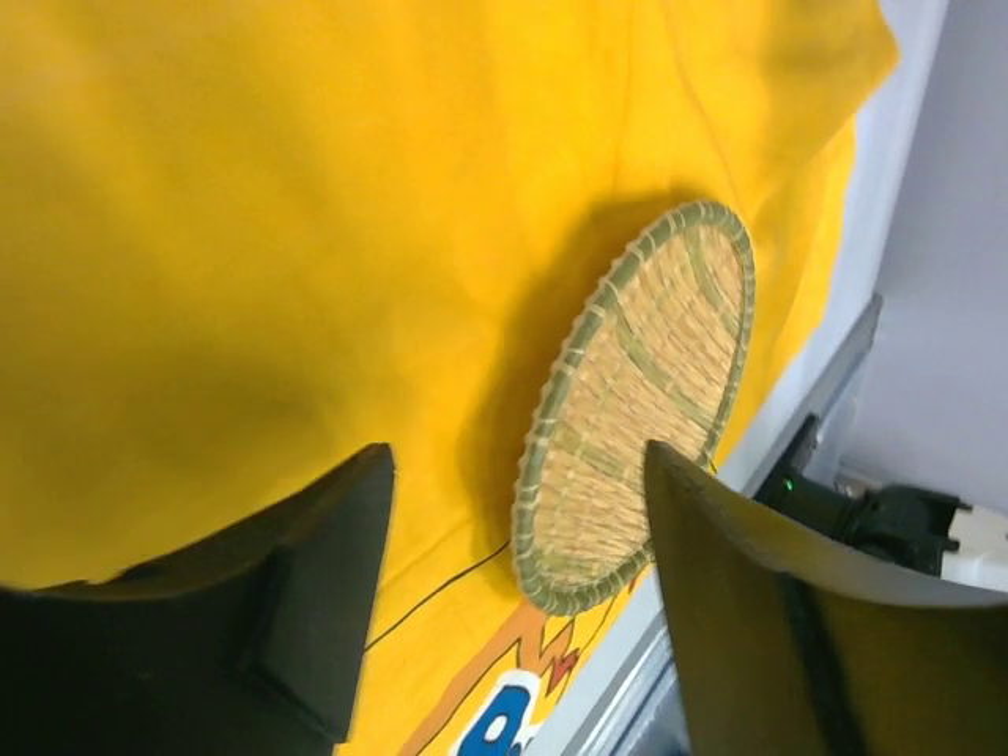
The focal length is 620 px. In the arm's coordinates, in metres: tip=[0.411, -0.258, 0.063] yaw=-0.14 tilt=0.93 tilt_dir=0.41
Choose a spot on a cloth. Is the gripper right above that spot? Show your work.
Cloth: at (238, 205)
Where the gripper would land: (426, 414)
Error right in the image: about -0.043 m
Error up in the image: about 0.063 m
Image right, in the arm's axes = (cos(yaw), sin(yaw)) = (cos(-0.14), sin(-0.14)) = (0.990, -0.140)
Image up, in the arm's axes = (-sin(yaw), cos(yaw)) = (0.140, 0.990)
Move = error right * image right + error up * image up = -0.043 * (0.990, -0.140) + 0.063 * (0.140, 0.990) = (-0.034, 0.068) m
Target = tip + move = (0.411, -0.258) + (-0.034, 0.068) = (0.377, -0.190) m
Length of the move = sqrt((-0.034)^2 + 0.068^2) = 0.076 m
Lined up (within 0.02 m)? 0.076 >= 0.02, so no
